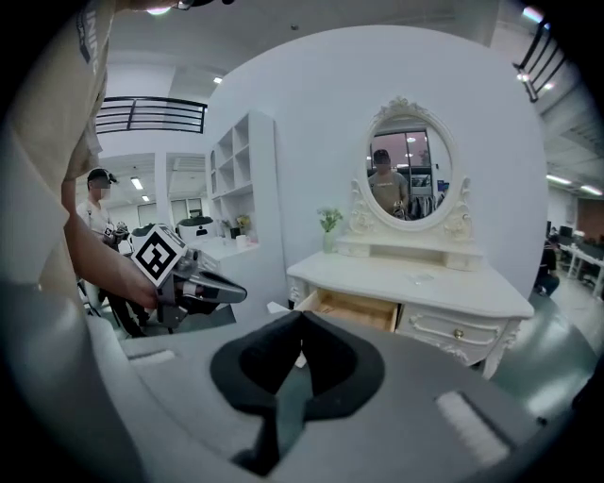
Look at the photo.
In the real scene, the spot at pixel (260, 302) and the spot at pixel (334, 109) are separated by 1.650 m, point to point.
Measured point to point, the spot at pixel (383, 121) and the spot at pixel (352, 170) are 0.347 m apart.
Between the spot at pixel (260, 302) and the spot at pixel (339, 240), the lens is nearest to the spot at pixel (339, 240).
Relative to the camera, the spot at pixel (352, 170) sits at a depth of 0.810 m.
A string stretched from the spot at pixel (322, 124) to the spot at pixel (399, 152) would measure 0.565 m.
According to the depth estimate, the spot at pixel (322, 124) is 0.849 m from the camera.
